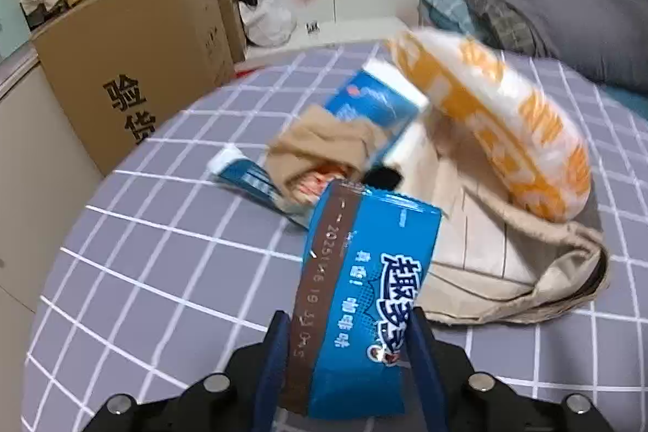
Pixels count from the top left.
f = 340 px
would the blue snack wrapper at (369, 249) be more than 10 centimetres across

no

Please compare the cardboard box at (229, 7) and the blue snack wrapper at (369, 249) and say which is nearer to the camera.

Going with the blue snack wrapper.

